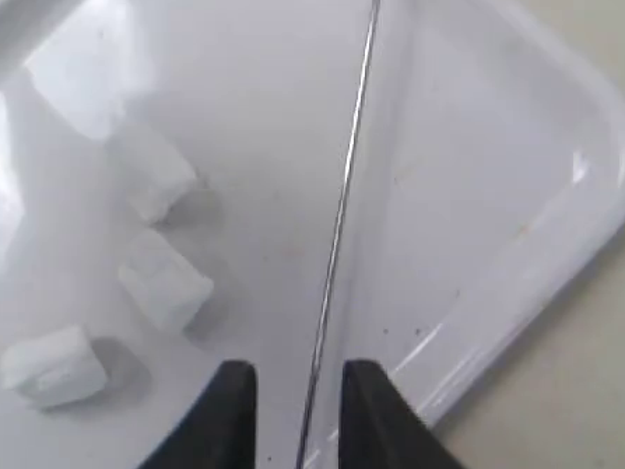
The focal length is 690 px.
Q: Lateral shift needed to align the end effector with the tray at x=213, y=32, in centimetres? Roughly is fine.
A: left 3 cm
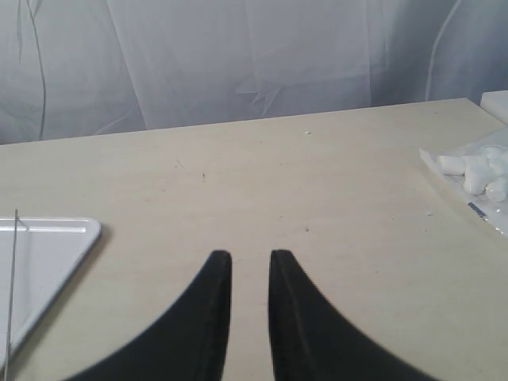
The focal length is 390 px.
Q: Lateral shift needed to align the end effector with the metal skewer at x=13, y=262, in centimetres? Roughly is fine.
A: left 25 cm
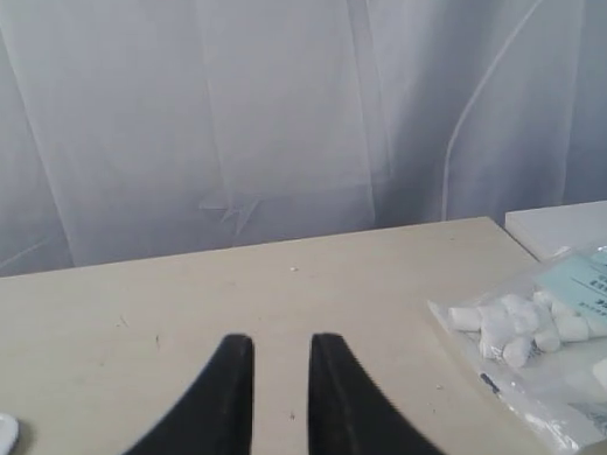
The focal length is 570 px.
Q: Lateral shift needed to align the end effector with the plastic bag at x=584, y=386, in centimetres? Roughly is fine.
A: right 25 cm
